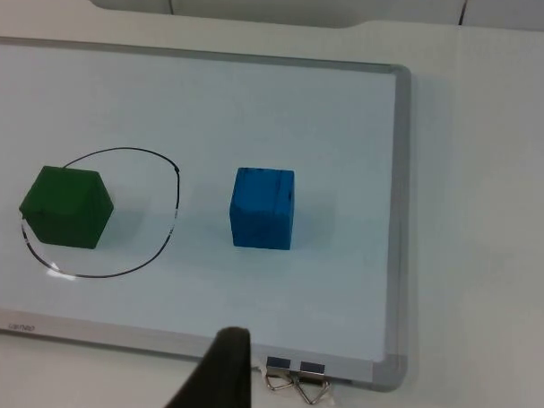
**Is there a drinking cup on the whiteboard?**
No, there is no drinking cup on the whiteboard.

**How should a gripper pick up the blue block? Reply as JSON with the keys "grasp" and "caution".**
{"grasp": "Close the jaws on two opposite side faces and lift straight up", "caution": "Use gentle, even pressure and avoid dragging it across the board"}

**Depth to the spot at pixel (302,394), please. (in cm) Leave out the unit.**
38.5

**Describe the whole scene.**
A grey-framed whiteboard lies on a pale surface, with a green block and a blue block resting on it. A loop is drawn in dark marker on the left side of the board, and the green block sits over part of the line. Clips are attached at the bottom edge, near a dark, blurry shape that is probably part of the gripper.

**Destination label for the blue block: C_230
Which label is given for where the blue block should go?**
C_230

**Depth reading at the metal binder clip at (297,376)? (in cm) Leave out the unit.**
39.2

